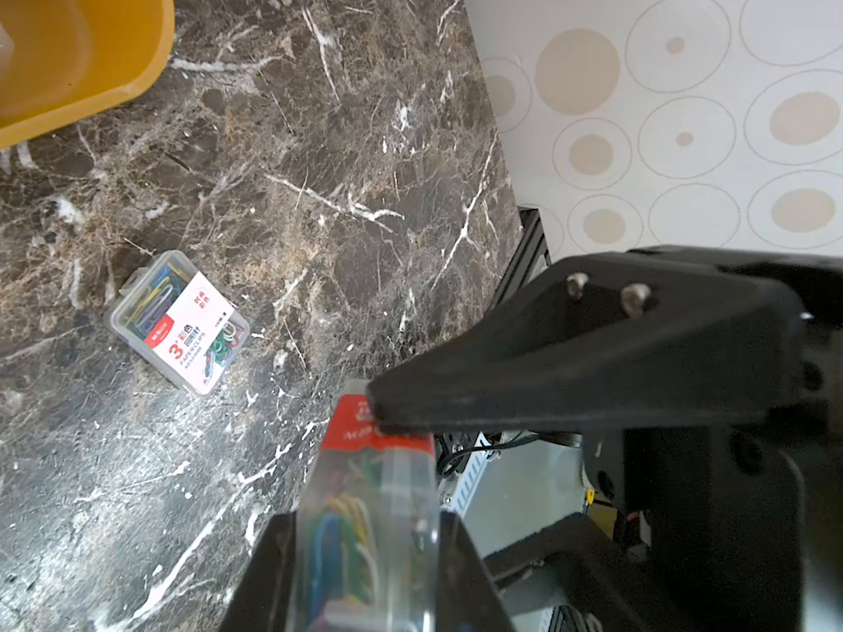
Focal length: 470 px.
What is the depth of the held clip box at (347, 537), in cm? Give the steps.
Actual size ≈ 2.3 cm
Edges: (296, 535), (438, 541)
Apparent size = √((438 - 296)² + (541 - 535)²) = 142 px
Distance = focal length × actual size / apparent size = 470 × 2.3 / 142 = 7.6 cm
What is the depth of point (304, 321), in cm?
36.3
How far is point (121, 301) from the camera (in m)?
0.256
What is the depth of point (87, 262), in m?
0.246
